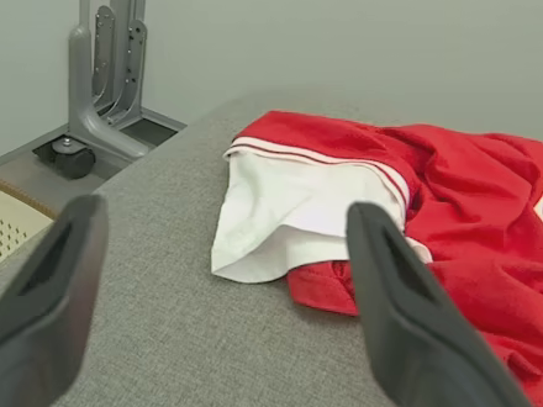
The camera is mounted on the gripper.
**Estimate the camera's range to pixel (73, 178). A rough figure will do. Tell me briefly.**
Roughly 0.95 metres.

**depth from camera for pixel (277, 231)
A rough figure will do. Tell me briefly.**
Approximately 0.31 metres.

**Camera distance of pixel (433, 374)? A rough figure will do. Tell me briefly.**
It's about 0.07 metres away.

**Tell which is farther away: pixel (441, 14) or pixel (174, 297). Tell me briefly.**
That would be pixel (441, 14).

